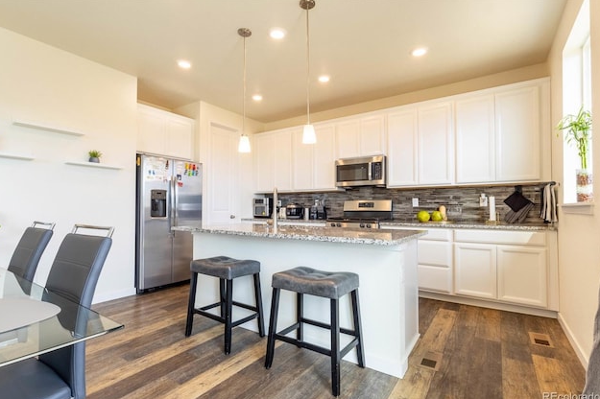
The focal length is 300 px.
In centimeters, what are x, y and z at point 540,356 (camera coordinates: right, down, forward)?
(168, 110, 211)

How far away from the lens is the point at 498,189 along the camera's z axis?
3.53 metres

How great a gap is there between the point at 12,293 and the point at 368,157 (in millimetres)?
3663

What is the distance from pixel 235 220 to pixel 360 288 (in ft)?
11.1

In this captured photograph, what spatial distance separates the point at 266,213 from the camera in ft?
17.0

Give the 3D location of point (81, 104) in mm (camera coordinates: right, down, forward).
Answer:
(-2335, -1018, 3189)

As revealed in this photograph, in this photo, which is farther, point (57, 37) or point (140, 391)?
point (57, 37)

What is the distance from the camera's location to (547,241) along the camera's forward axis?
2.84m

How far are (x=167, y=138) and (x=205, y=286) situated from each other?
2310mm

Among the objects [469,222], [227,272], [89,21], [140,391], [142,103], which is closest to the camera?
[140,391]

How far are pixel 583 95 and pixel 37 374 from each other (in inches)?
150

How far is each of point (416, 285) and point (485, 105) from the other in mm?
2333

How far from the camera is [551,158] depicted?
118 inches

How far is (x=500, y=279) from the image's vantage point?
3.03m

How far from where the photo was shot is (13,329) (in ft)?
3.28

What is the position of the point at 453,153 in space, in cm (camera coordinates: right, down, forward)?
(180, -53, 354)

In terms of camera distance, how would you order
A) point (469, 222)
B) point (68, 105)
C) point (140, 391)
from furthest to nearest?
point (469, 222) → point (68, 105) → point (140, 391)

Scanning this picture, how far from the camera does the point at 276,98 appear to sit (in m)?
4.39

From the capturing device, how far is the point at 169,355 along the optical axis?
210 cm

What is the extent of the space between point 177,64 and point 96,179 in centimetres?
156

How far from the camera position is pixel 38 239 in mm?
1860

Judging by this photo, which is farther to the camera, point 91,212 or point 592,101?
point 91,212

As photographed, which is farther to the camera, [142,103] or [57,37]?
[142,103]
